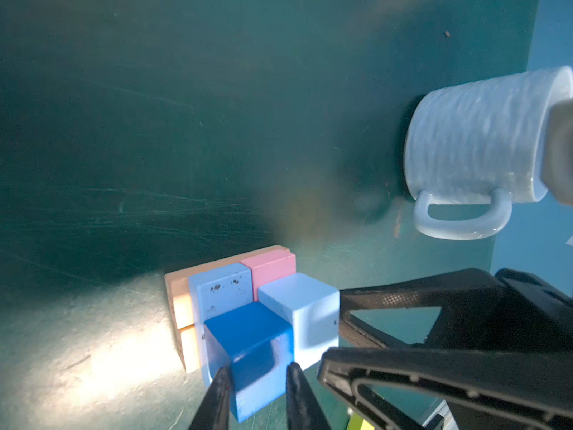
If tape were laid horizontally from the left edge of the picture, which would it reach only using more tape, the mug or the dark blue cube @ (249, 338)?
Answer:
the mug
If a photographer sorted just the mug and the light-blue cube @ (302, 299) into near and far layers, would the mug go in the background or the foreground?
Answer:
the background
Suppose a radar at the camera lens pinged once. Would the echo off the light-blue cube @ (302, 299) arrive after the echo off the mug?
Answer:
no
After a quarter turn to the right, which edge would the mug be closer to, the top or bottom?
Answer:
bottom
